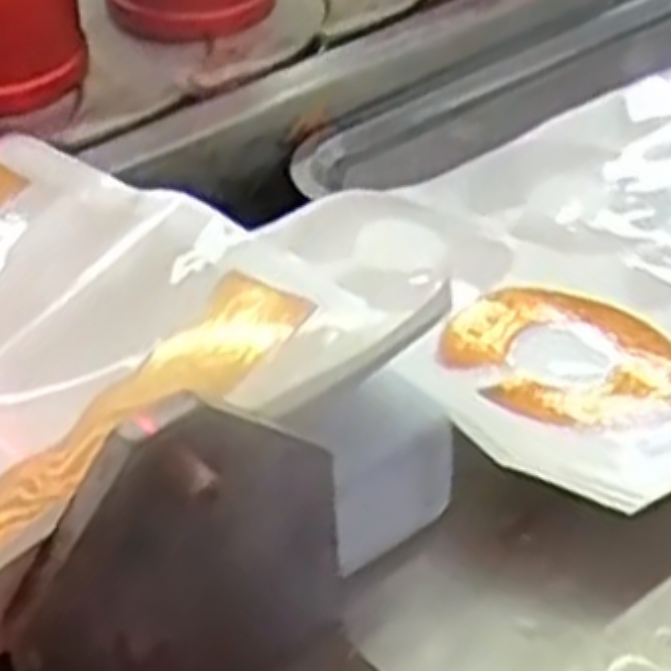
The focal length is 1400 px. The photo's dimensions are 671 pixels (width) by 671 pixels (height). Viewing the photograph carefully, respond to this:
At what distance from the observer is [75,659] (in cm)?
36.0

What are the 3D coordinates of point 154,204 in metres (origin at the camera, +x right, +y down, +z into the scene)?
(-0.068, -0.049, 0.519)

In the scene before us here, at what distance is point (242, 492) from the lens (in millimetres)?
373

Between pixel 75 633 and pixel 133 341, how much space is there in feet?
0.472

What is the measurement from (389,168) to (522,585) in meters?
0.246

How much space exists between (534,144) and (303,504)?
306 millimetres

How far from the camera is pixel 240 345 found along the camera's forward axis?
464mm

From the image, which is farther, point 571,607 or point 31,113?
point 31,113

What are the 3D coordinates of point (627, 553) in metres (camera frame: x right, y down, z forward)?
(0.096, 0.071, 0.465)

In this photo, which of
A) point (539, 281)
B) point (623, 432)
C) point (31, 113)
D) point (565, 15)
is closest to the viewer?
point (623, 432)

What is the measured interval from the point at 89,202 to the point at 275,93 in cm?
13.8

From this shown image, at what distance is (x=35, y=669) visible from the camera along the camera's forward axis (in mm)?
353

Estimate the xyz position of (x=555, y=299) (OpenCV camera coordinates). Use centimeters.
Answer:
(8.7, -1.5, 55.8)

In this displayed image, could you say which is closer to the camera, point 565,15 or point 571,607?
point 571,607

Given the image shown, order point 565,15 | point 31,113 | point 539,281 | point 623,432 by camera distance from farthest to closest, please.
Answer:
point 565,15 > point 31,113 > point 539,281 > point 623,432

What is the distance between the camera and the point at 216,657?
401 mm

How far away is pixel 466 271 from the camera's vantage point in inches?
23.26

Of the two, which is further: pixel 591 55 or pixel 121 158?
pixel 591 55

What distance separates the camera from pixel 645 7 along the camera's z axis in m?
0.754

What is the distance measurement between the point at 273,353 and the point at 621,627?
0.461 feet

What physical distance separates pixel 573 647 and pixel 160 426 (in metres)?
0.171

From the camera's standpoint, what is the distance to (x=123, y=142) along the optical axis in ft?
2.074

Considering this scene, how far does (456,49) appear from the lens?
0.692 m
